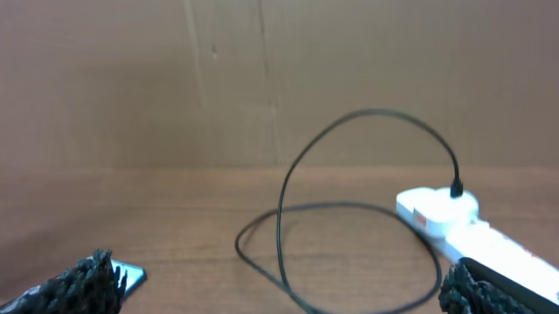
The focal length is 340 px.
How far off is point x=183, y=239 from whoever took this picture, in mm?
Estimated at 474 mm.
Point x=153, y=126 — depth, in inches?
About 27.9 in.
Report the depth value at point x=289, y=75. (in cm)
Estimated at 59.8 cm.
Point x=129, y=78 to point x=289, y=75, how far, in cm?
I'd say 33.1 cm.
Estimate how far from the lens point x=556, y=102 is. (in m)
0.513 m, roughly.
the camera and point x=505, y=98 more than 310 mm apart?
Yes
